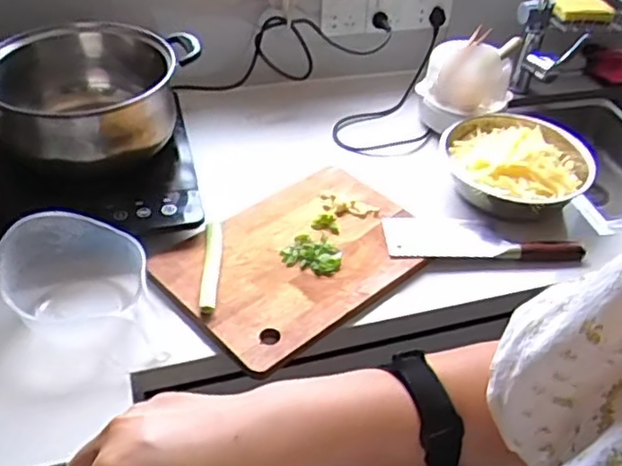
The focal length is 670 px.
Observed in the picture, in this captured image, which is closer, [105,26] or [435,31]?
[105,26]

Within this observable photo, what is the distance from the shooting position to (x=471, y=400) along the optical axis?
39.3 cm

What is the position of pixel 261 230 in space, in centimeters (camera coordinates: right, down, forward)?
(-6.9, -0.3, 94.7)

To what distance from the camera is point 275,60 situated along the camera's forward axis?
3.865 feet

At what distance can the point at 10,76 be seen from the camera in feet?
3.224

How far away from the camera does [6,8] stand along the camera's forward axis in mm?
1128

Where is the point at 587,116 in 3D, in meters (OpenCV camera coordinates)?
(0.536, -0.227, 1.271)

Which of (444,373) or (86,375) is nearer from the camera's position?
(444,373)

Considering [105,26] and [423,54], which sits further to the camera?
[423,54]

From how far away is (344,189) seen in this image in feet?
3.322

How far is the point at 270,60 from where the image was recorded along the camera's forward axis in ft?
3.854

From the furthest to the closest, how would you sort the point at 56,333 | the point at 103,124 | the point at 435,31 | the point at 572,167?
the point at 435,31, the point at 572,167, the point at 103,124, the point at 56,333

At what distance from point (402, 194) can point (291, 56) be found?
36.1 cm

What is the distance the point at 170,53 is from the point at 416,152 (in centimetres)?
41.9

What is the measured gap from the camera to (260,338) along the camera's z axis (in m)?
0.806

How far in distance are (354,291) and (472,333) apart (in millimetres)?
227

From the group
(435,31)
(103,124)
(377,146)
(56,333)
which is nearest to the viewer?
(56,333)

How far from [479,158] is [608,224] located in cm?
22.0

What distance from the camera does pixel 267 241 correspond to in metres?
0.935

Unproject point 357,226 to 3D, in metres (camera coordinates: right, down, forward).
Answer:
(0.068, -0.010, 0.963)

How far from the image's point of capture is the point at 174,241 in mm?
919

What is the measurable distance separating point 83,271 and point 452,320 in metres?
0.494

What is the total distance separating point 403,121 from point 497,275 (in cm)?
36.7
